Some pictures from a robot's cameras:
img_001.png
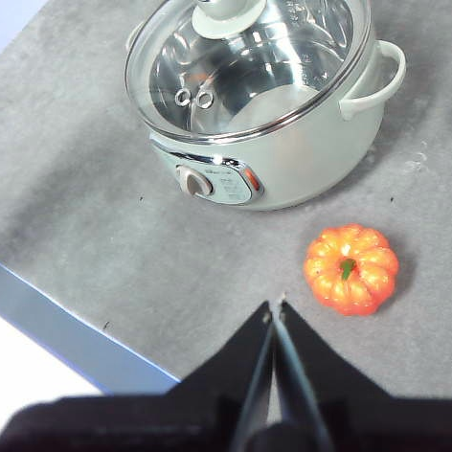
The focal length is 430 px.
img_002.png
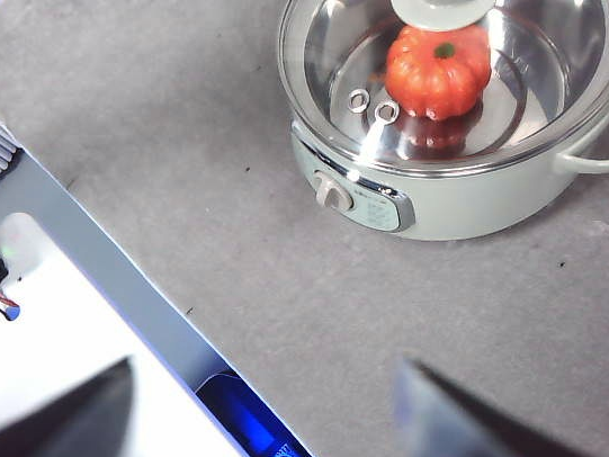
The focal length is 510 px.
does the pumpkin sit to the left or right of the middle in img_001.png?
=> right
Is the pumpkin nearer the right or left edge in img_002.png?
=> right
